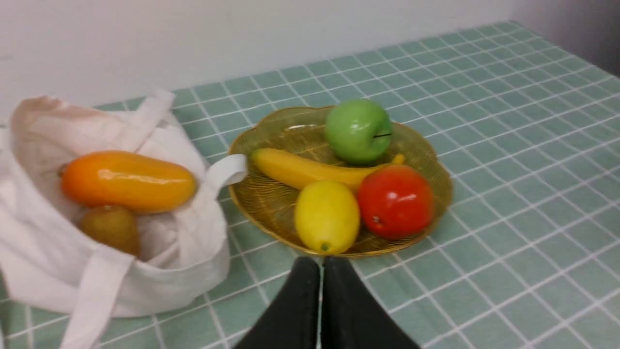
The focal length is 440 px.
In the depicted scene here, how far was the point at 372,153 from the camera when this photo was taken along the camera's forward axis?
0.495m

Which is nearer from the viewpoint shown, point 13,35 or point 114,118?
point 114,118

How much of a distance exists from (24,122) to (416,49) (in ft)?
2.061

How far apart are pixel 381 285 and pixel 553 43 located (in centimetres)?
70.2

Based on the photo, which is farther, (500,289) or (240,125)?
(240,125)

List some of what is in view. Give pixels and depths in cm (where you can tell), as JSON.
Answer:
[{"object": "white cloth bag", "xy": [159, 286], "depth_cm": 31.8}, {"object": "elongated orange fruit", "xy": [127, 180], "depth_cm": 39.0}, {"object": "brown kiwi", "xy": [110, 229], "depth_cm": 37.5}, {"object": "round red-to-orange fruit", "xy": [395, 200], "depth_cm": 41.1}, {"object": "golden wire basket", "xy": [438, 166]}]

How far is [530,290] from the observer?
0.428 meters

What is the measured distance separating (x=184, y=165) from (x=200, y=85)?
27.1cm

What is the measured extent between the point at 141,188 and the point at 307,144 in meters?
0.217

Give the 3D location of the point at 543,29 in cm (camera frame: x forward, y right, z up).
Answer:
(99.1, 52.1, 33.8)

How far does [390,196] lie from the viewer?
41.2 cm

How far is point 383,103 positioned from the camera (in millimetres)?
654

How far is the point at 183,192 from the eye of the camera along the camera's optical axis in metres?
0.412

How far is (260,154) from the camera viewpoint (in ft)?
1.636

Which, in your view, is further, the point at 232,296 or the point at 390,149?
the point at 390,149

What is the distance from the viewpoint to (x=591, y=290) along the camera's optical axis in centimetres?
43.3

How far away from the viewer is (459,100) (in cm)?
67.8

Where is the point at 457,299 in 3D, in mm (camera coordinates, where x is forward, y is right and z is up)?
(412, 137, -112)
